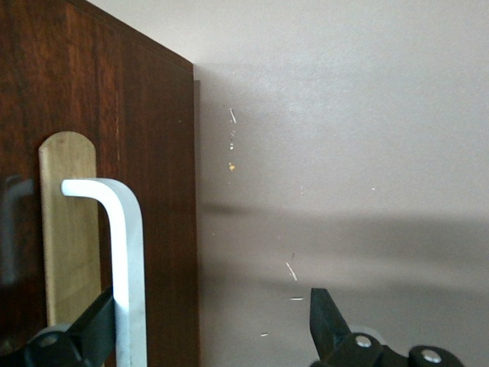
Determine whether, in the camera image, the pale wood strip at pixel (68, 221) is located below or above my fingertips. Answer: above
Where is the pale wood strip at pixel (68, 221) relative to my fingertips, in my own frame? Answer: left 6.8 cm, up 4.3 cm, back 1.8 cm
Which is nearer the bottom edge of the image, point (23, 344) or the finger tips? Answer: point (23, 344)
